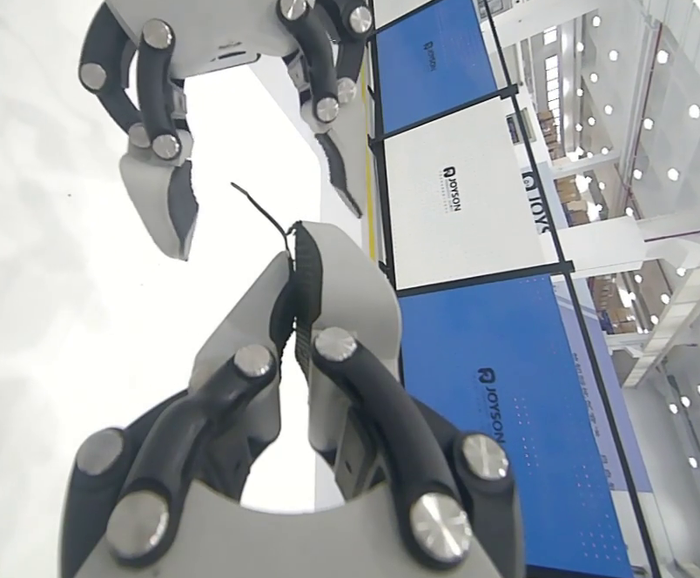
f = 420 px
Query: Give me the range from the camera to the surface at (12, 402).
Result: 8.5in.
Query: Guess how far the surface at (447, 57) is from the lens.
Result: 119.6in.
Query: From where the camera is, is the surface at (137, 137) the more distant one compared to the surface at (43, 565)? Return a boolean.
Result: False
Query: Range to the surface at (471, 144)?
Result: 107.0in.
Query: Compute the depth of the surface at (190, 303) in camera coordinates.
Result: 14.2in.
Query: How far away does the surface at (81, 183) sit from the point where this was shot?
Result: 10.6in.
Query: Find the real distance, not the image one, between the surface at (471, 144) and the surface at (190, 303).
Result: 108.0in.
